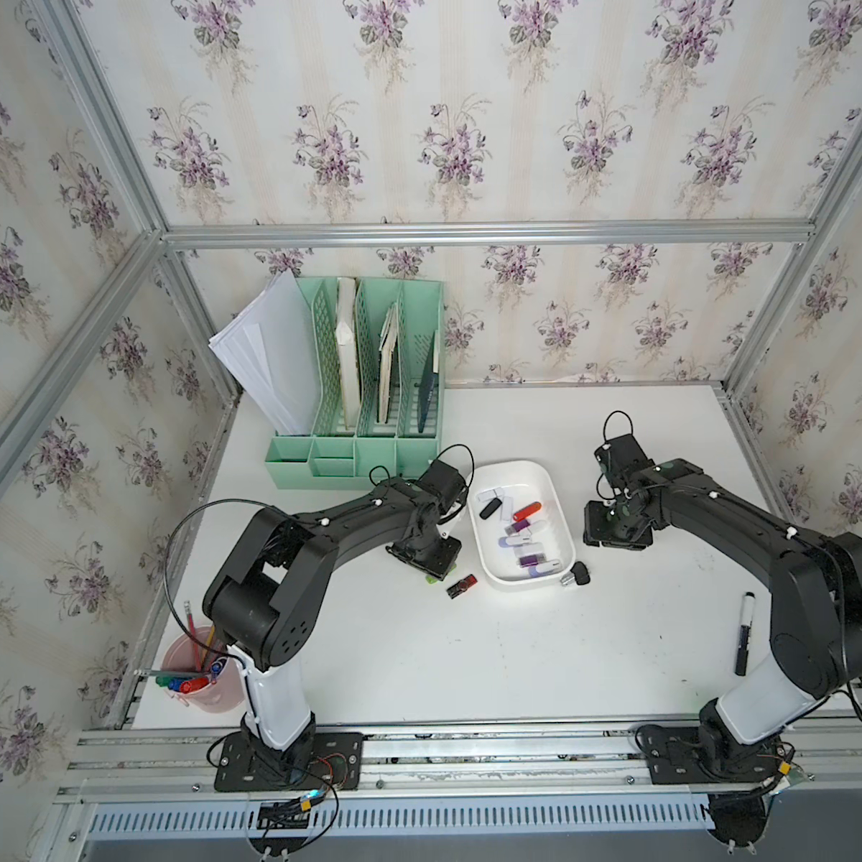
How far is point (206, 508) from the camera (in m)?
0.480
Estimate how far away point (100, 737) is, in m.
0.776
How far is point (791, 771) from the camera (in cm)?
71.8
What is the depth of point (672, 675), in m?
0.818
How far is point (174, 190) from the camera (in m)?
0.916
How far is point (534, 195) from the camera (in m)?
0.949
